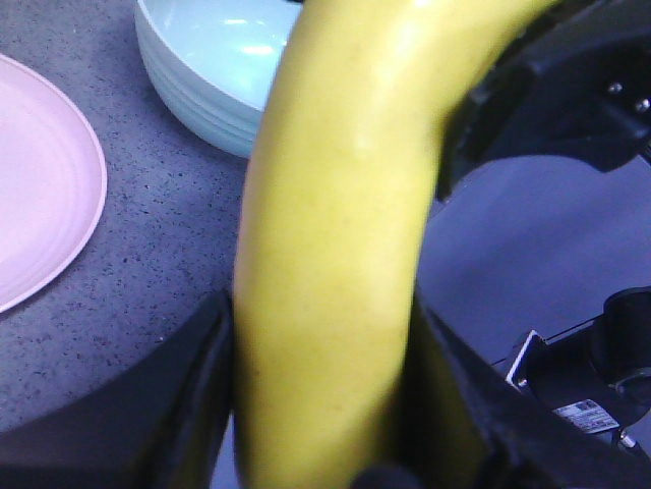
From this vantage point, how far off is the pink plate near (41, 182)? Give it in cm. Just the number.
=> 31.7
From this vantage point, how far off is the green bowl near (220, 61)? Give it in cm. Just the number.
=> 43.3
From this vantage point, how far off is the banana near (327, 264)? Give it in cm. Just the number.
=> 9.4
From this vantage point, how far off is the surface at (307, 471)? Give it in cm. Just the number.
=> 10.1
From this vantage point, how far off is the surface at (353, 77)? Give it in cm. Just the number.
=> 9.0
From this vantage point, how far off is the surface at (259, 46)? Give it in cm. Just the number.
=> 45.4
